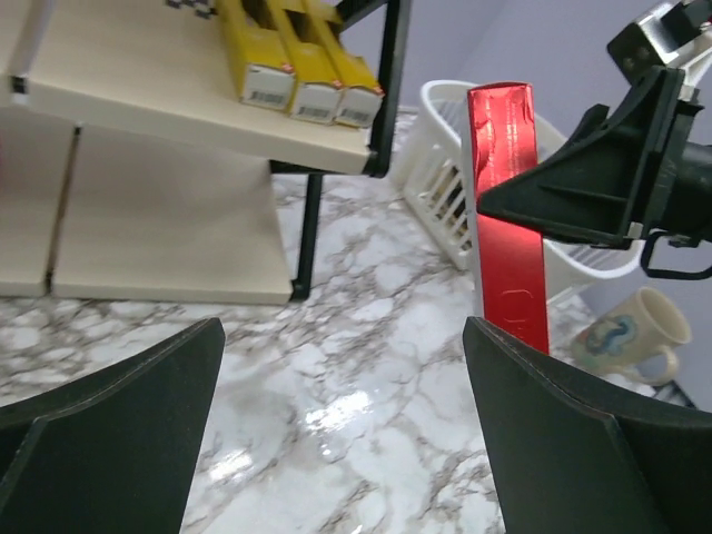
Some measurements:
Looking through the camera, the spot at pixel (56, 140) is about 48 cm away.
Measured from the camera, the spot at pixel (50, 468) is 7 cm away.
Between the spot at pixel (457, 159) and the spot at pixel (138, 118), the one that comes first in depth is the spot at pixel (138, 118).
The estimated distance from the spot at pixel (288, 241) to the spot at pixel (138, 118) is 31 cm.
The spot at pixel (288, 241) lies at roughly 58 cm from the camera.
